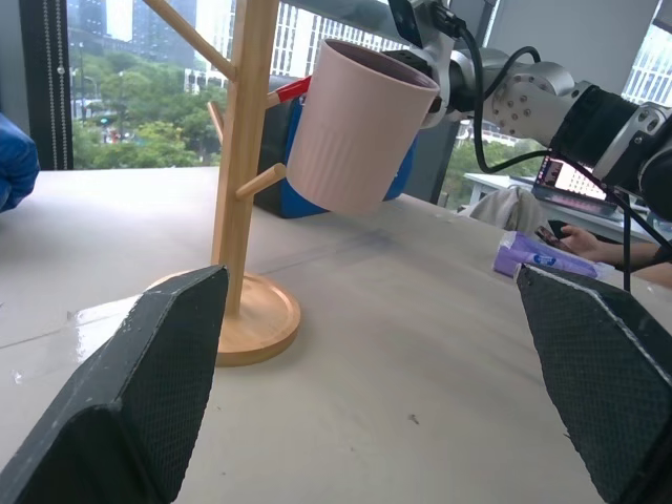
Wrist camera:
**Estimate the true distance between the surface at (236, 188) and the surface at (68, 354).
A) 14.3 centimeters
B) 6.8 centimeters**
A

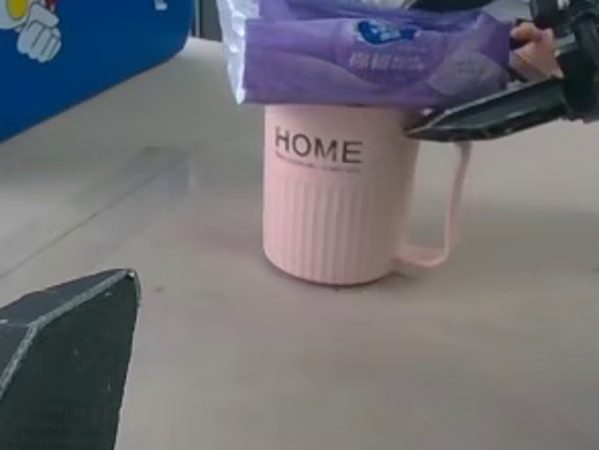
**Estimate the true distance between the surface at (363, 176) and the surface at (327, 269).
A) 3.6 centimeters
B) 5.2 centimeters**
B

